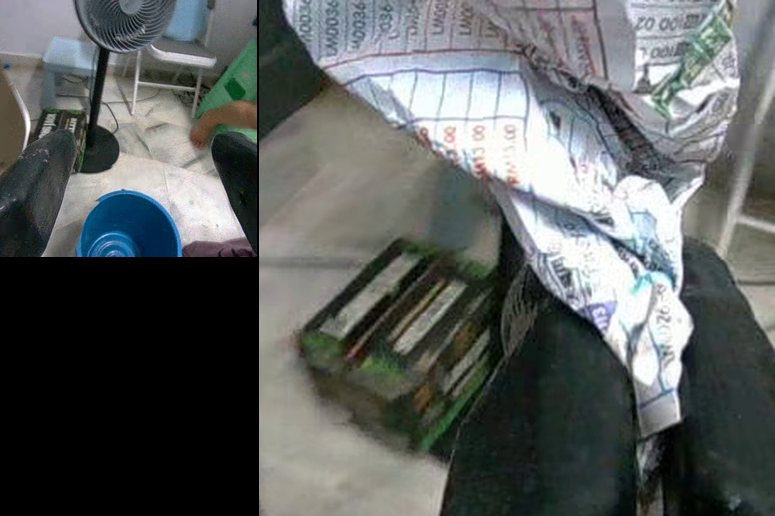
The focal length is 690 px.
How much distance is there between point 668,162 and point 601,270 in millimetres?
19

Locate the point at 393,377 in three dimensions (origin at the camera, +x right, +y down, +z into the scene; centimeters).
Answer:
(-14.7, 14.3, 84.3)

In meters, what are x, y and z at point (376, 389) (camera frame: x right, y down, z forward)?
(-0.168, 0.159, 0.853)

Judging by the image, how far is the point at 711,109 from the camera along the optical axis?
7.4 cm

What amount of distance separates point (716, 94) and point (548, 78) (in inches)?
0.73

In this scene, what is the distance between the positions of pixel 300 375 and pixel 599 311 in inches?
39.41

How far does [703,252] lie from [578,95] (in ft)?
0.083

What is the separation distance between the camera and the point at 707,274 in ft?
0.252

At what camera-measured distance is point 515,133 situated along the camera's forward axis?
6.9cm

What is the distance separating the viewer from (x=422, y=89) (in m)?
0.070

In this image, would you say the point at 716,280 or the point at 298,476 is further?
the point at 298,476

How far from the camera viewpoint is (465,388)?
0.944 metres

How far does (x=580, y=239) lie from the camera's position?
6.8 cm

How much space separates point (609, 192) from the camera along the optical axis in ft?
0.228

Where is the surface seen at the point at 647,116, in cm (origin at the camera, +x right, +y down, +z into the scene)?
(1.4, -1.5, 7.1)

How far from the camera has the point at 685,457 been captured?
0.192 feet

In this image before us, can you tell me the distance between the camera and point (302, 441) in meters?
0.936

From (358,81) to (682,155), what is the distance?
0.120 ft

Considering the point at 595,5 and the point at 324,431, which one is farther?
the point at 324,431

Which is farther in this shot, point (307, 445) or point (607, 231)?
point (307, 445)
